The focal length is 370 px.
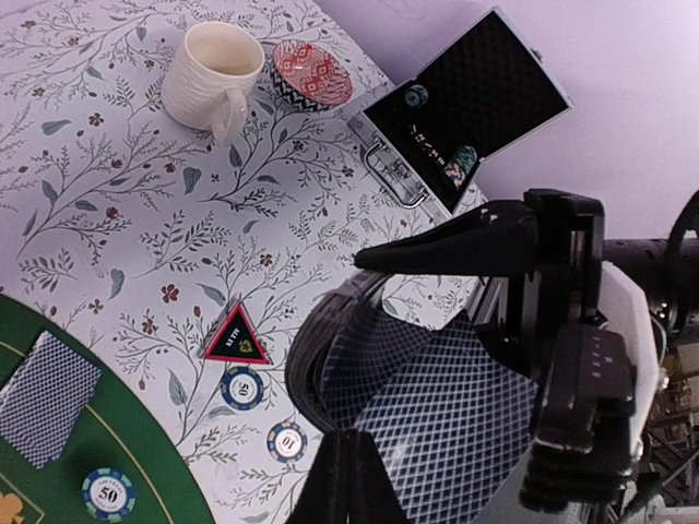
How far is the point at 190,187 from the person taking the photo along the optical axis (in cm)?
34.7

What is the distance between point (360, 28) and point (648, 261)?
2.306ft

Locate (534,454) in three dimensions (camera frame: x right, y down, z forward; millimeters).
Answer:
(39, 41, 63)

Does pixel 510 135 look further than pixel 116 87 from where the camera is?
Yes

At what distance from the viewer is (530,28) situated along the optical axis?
0.482 meters

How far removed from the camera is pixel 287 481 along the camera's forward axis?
299 mm

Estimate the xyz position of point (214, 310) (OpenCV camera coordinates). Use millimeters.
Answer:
(-120, 48, 321)

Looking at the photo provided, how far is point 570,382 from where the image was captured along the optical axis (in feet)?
0.226

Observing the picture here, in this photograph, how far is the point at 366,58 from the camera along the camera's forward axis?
2.016ft

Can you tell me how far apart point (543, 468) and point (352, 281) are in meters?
0.090

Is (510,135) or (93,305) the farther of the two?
(510,135)

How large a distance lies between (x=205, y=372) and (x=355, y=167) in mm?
323

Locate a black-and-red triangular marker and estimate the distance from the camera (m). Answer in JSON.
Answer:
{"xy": [237, 340], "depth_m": 0.322}

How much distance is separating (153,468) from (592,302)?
0.315m

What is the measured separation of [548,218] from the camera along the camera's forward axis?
133 mm

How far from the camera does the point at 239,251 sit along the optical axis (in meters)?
0.355

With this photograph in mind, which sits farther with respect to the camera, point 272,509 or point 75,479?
point 272,509

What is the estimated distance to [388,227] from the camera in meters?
0.486
